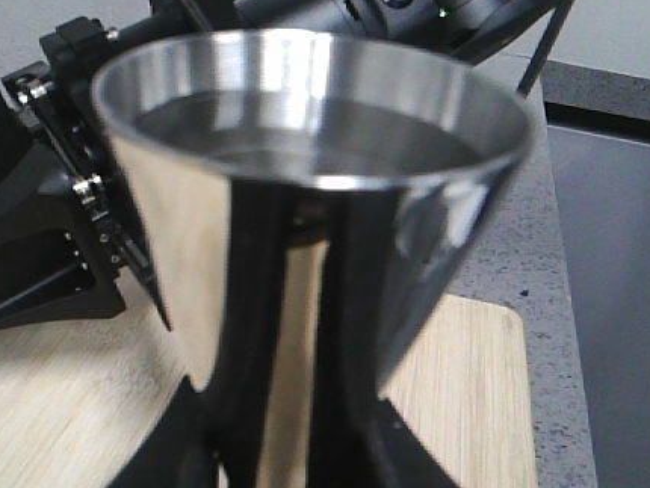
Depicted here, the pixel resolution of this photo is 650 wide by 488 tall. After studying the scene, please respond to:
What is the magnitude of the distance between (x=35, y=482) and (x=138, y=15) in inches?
21.15

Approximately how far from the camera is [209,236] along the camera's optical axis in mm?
68

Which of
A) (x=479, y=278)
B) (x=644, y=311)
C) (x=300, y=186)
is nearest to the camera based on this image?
(x=300, y=186)

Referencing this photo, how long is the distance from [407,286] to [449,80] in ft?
0.12

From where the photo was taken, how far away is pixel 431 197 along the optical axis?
6.6 centimetres

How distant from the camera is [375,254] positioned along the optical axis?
2.71 inches

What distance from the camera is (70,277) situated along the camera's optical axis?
224 millimetres

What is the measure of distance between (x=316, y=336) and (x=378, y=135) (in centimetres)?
3.8

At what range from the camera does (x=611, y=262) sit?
756 millimetres

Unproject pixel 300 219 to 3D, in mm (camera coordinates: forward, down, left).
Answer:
(64, -2, 2)

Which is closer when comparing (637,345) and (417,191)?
(417,191)

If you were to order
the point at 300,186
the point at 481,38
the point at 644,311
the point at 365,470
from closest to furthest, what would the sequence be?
the point at 300,186, the point at 365,470, the point at 481,38, the point at 644,311

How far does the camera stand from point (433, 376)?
0.27 metres

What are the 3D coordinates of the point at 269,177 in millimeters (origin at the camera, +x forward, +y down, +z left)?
(62, -6, 5)

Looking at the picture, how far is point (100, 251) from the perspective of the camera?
0.701ft

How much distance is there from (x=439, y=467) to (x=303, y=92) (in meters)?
0.05

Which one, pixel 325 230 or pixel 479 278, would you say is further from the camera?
pixel 479 278

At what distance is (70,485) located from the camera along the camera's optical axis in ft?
0.68

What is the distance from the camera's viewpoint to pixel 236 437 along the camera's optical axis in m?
0.09

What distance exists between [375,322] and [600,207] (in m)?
0.71

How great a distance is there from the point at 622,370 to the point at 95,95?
2.678 ft

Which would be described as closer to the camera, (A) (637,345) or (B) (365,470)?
(B) (365,470)

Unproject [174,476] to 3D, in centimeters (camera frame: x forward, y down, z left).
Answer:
(8.2, 2.5, 1.6)
